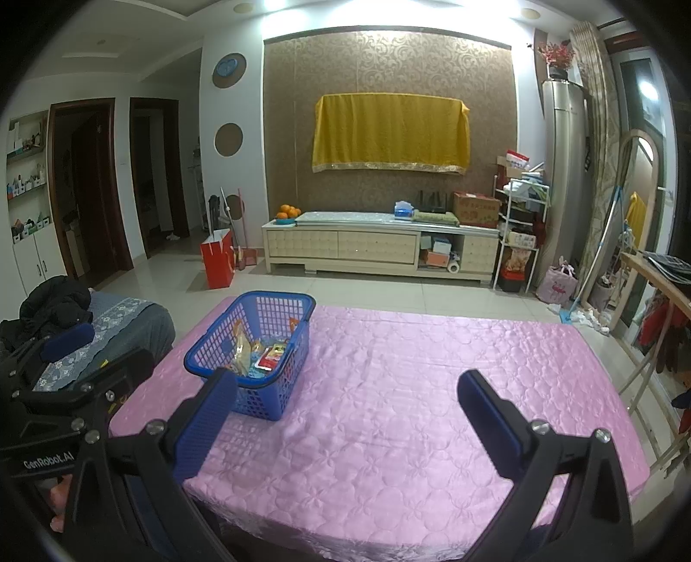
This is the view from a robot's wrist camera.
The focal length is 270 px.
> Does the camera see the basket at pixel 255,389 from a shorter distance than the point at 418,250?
yes
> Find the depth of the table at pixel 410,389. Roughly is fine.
approximately 0.5 m
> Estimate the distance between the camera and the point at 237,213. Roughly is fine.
approximately 2.1 m
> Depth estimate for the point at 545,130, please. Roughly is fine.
approximately 1.3 m
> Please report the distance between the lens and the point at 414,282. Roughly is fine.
approximately 1.8 m
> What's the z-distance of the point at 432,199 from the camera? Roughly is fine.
approximately 1.8 m
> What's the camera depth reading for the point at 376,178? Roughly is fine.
approximately 1.8 m
